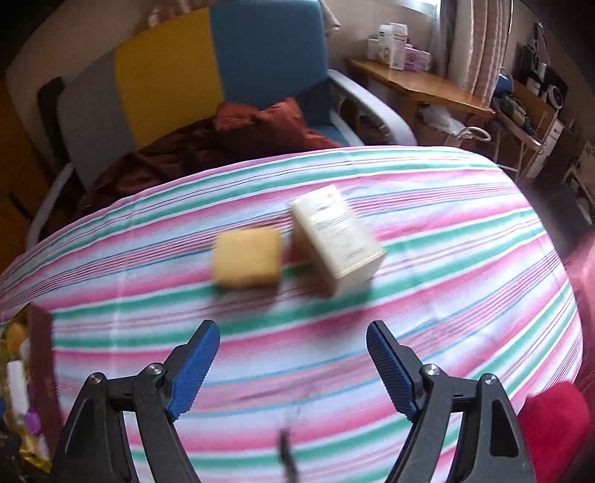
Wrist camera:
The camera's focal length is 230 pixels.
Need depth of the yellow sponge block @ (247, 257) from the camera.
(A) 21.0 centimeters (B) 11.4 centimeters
A
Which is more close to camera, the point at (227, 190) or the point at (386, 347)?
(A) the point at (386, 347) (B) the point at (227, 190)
A
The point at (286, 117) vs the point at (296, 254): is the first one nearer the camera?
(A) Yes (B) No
B
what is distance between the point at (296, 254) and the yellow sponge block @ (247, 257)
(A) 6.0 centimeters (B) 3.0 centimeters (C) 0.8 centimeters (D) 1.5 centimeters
A
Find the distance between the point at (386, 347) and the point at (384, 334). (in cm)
0.9 centimeters
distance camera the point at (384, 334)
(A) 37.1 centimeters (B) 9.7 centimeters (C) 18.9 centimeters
B
